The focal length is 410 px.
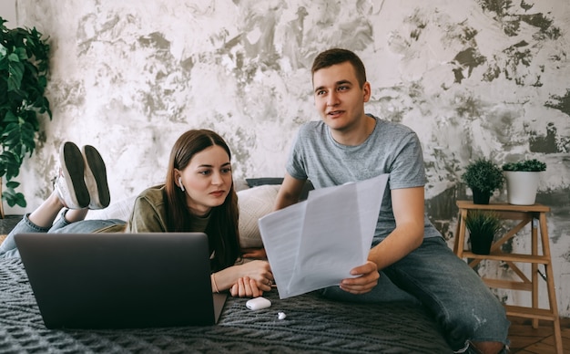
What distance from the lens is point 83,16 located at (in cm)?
271

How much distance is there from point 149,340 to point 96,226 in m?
1.14

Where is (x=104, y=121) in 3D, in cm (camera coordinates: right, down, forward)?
(-118, -36, 271)

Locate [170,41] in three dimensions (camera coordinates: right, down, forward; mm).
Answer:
(-701, -830, 2535)

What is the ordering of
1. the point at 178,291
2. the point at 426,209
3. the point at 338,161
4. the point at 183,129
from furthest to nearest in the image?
the point at 183,129 → the point at 426,209 → the point at 338,161 → the point at 178,291

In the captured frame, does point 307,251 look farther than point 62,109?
No

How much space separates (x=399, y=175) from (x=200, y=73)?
159 centimetres

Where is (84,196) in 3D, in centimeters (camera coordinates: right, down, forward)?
(-73, 7, 150)

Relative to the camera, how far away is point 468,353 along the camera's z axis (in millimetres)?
1073

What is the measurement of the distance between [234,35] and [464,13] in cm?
124

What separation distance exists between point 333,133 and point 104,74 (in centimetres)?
188

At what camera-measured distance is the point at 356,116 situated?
1.40 m

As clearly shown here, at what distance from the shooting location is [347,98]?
1395 mm

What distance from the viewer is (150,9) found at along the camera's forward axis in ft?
8.39

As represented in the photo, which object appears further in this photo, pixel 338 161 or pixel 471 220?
pixel 471 220

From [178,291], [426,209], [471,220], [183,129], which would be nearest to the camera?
[178,291]

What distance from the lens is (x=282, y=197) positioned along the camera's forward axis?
1595 millimetres

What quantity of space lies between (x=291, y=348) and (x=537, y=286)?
5.36 ft

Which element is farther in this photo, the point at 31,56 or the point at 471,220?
the point at 31,56

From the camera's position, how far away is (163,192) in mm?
1312

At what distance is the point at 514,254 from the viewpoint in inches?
72.9

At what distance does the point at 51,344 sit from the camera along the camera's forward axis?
2.50 feet

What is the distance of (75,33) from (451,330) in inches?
111
